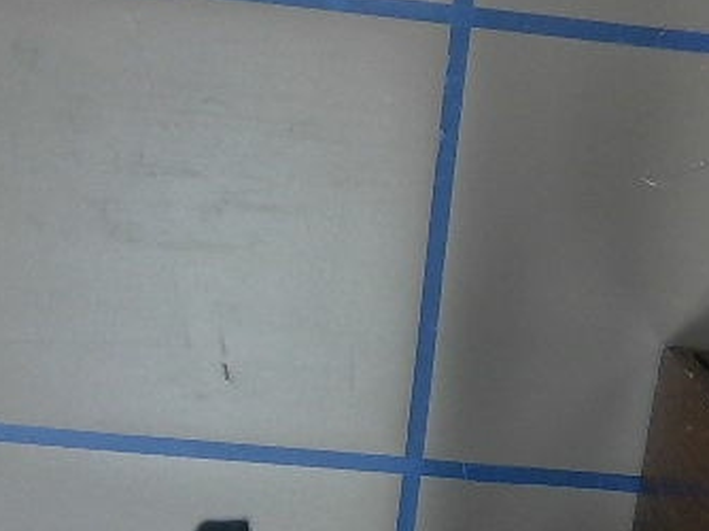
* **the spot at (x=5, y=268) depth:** 52.0cm
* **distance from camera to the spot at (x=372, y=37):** 48.6cm
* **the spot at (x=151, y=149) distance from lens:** 50.5cm
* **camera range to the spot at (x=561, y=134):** 48.6cm
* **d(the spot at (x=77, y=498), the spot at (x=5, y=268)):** 12.5cm
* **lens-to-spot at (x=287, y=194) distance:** 50.2cm
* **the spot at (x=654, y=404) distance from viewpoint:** 50.0cm
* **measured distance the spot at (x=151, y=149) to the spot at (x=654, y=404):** 28.8cm
